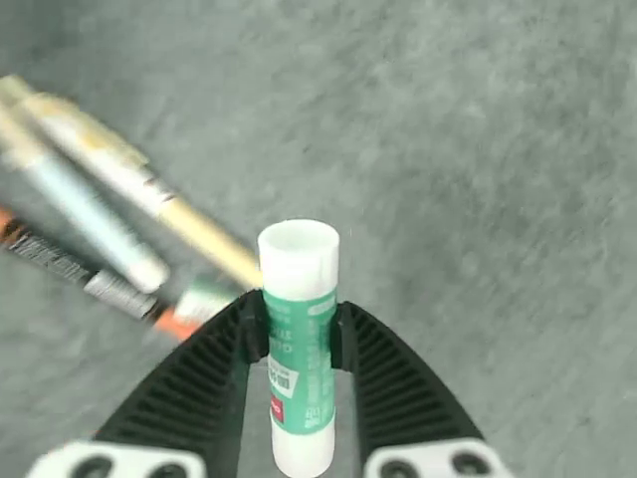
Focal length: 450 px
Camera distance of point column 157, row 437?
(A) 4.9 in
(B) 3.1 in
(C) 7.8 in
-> B
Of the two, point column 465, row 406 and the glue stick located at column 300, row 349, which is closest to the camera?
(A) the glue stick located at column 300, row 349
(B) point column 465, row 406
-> A
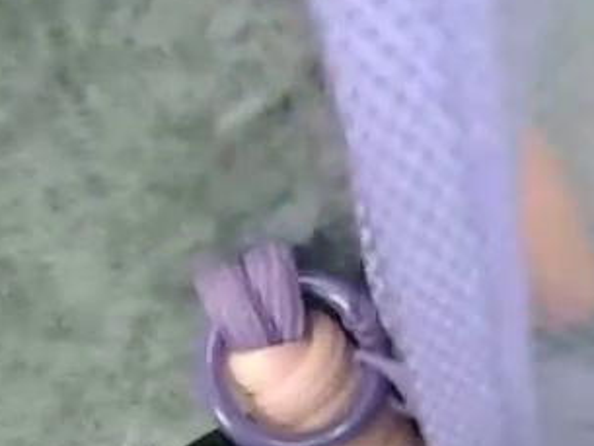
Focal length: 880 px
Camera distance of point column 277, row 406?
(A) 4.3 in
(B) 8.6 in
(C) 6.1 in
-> A
